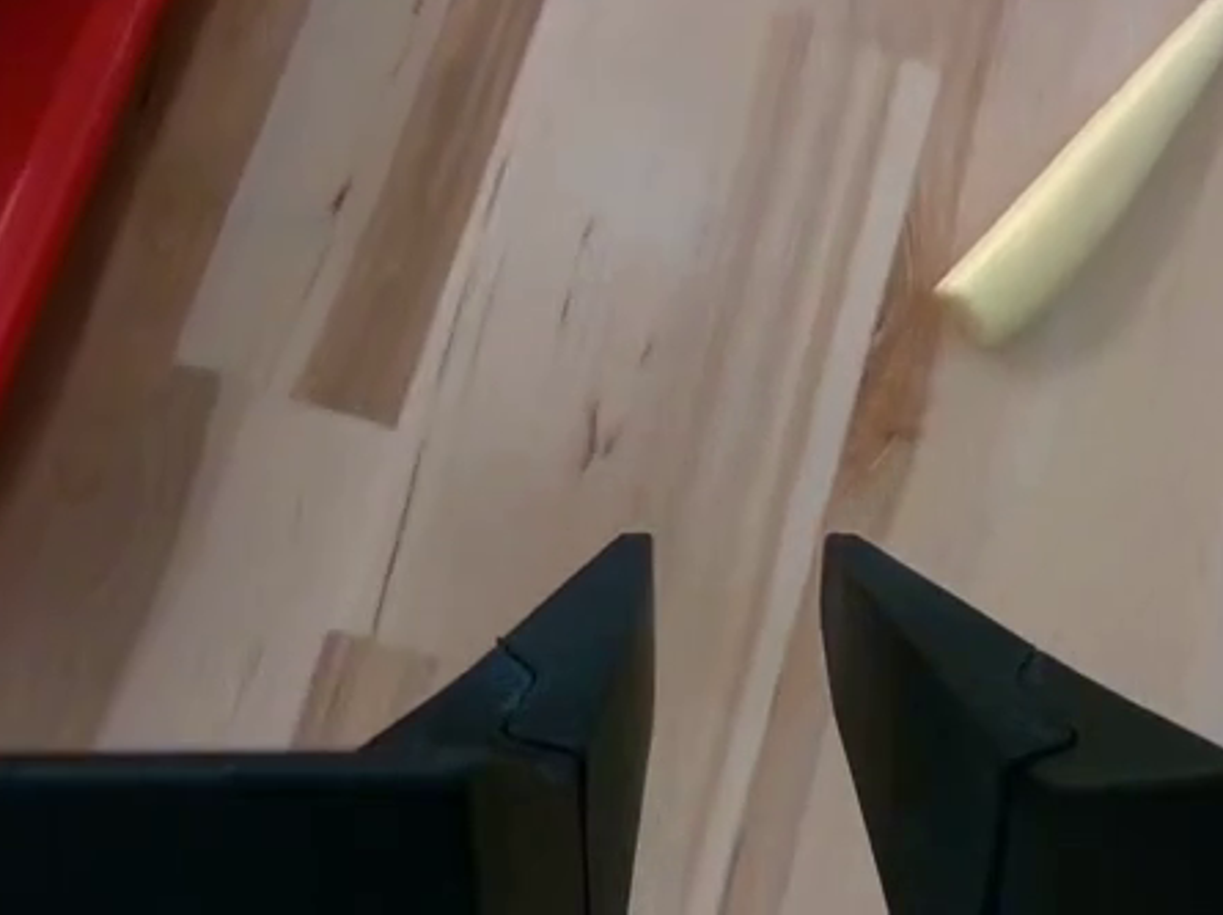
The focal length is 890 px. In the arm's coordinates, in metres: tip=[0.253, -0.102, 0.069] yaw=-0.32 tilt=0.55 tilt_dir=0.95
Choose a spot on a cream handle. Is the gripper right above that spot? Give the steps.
Cream handle: at (1012, 273)
Going straight down, the gripper lands at: (658, 585)
Offset right in the image ~ 0.072 m
Offset up in the image ~ 0.064 m
Image right, in the arm's axes = (cos(yaw), sin(yaw)) = (cos(-0.32), sin(-0.32)) = (0.949, -0.315)
Image up, in the arm's axes = (-sin(yaw), cos(yaw)) = (0.315, 0.949)
Move = offset right * image right + offset up * image up = 0.072 * (0.949, -0.315) + 0.064 * (0.315, 0.949) = (0.088, 0.038) m
New position = tip + move = (0.253, -0.102) + (0.088, 0.038) = (0.341, -0.064) m
Length of the move = sqrt(0.088**2 + 0.038**2) = 0.096 m
Lined up (within 0.02 m)? 0.096 >= 0.02, so no
